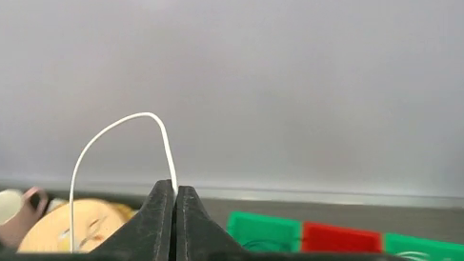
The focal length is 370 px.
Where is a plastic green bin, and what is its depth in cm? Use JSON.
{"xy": [261, 233], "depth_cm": 65.6}
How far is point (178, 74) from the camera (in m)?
0.606
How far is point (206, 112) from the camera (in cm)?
65.6
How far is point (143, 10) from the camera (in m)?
0.536
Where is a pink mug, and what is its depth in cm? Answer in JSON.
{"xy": [7, 214], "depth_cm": 71.6}
